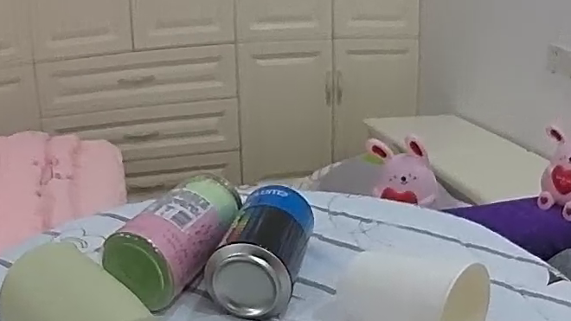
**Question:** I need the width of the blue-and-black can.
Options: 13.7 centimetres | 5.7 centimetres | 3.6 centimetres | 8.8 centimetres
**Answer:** 5.7 centimetres

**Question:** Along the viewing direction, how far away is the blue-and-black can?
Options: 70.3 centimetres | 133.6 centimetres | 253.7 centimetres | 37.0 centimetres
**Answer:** 37.0 centimetres

